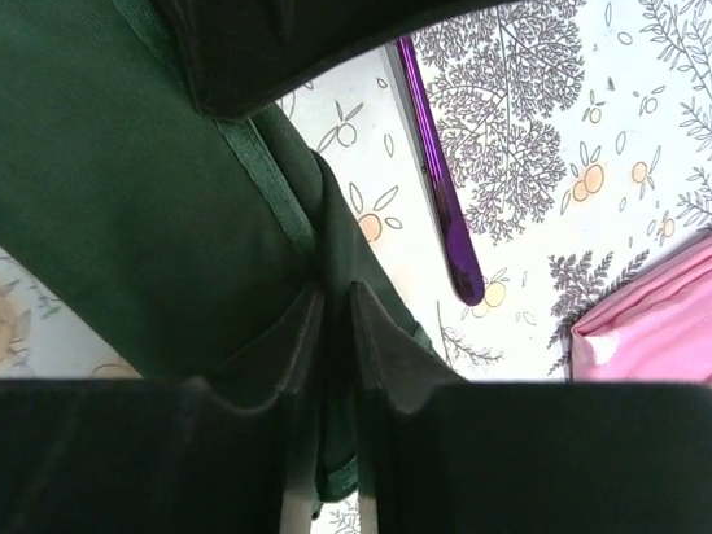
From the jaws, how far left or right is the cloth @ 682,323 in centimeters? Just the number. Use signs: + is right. 14.9
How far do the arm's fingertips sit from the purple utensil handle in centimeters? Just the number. 5.7
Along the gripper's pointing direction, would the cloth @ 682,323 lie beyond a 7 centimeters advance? No.
